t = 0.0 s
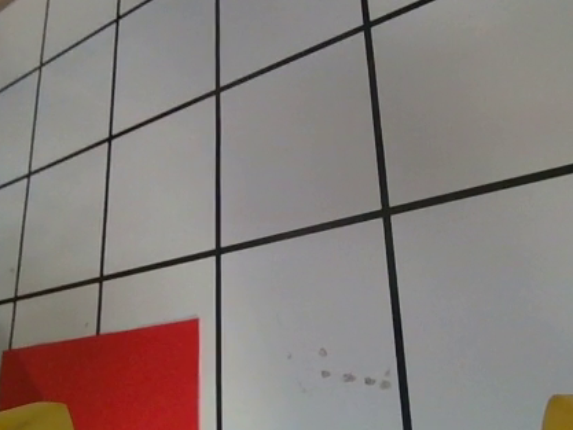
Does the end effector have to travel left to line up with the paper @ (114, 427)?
yes
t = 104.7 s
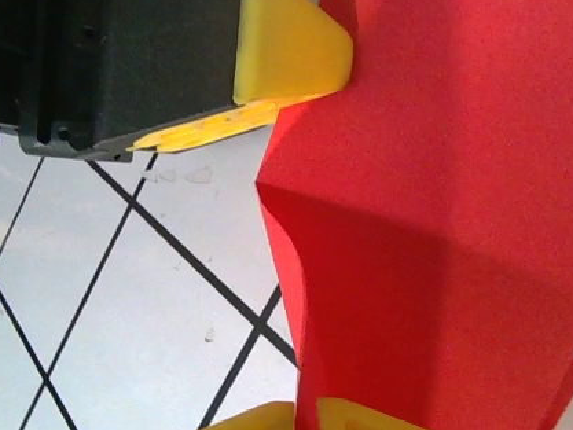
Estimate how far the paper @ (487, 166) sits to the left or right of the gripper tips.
right by 2.0in
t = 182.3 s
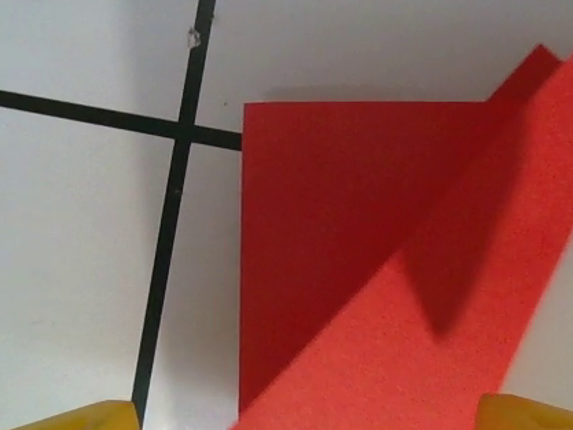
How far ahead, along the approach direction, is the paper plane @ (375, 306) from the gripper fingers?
0.8in
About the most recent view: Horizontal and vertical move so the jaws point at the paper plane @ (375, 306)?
right by 0.6in, up by 0.4in
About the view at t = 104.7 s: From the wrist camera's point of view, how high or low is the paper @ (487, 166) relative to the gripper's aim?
up by 0.9in
